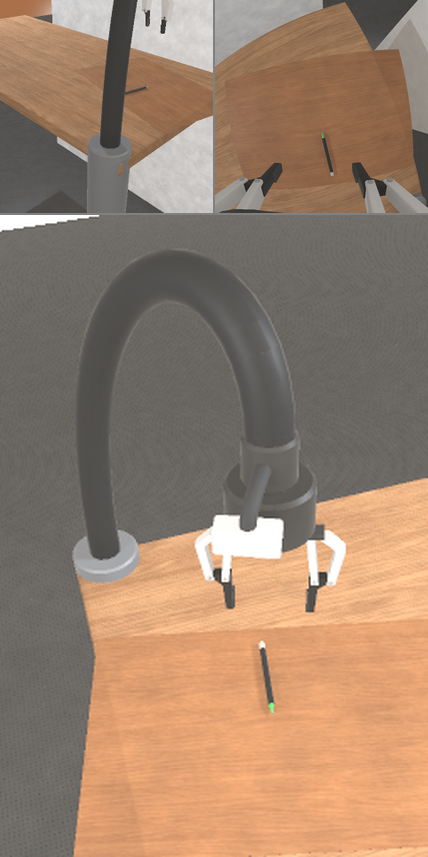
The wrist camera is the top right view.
Operator: Find the depth of the pen seen at 327,154. (Unit: centimetres) Round it.
Robot: About 30 centimeters.
Operator: Compute the depth of the surface at 277,143 in camera coordinates. (Unit: centimetres) Round it.
Robot: About 31 centimeters.
Operator: depth from camera for the surface at 255,85
(Unit: centimetres) Round it.
Robot: About 31 centimeters.
Operator: Checking: how far is the surface at 330,45 from my camera right now in centimetres? Round it.
Robot: About 30 centimeters.
Operator: How much farther away does the surface at 217,36 sit than the surface at 301,151 in centimetres? Round it.
Robot: About 12 centimeters.
Operator: Less than 50 centimeters between the lens and the surface at 319,183?
Robot: Yes.
